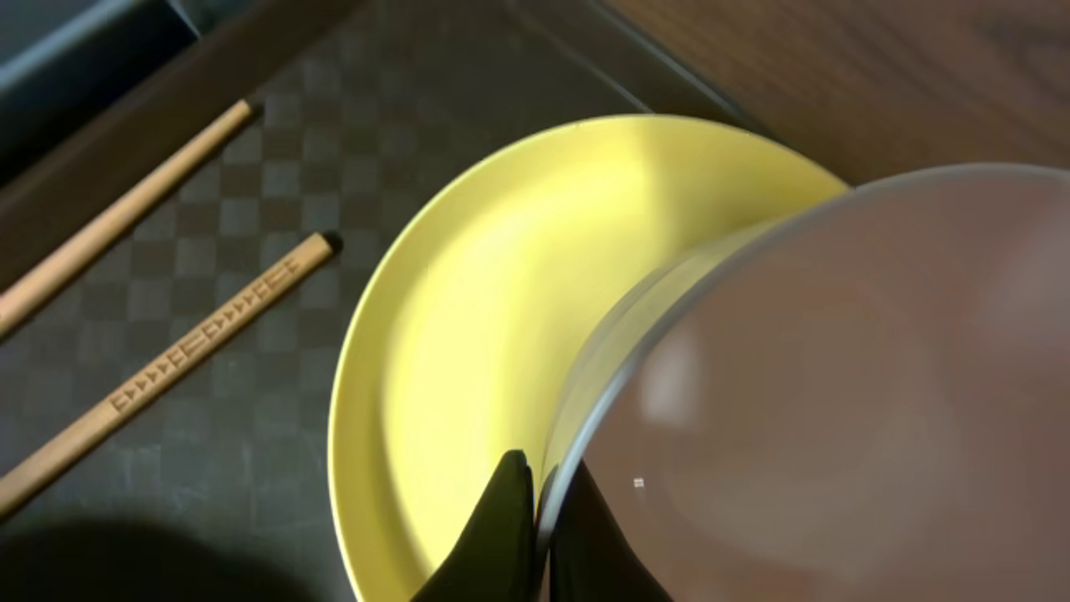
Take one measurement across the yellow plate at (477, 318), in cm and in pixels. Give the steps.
True size ≈ 15.4 cm
Opposite edges: (329, 493), (711, 122)
Apparent size = √((711 - 329)² + (493 - 122)²) = 533 px
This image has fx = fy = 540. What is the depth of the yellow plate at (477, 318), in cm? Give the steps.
Distance from the camera = focal length × true size / apparent size = 540 × 15.4 / 533 = 15.6 cm
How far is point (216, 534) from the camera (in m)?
0.150
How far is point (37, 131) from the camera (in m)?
0.155
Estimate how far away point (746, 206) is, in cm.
17.2
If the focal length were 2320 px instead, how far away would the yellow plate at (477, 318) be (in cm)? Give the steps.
Distance from the camera = focal length × true size / apparent size = 2320 × 15.4 / 533 = 67.0 cm
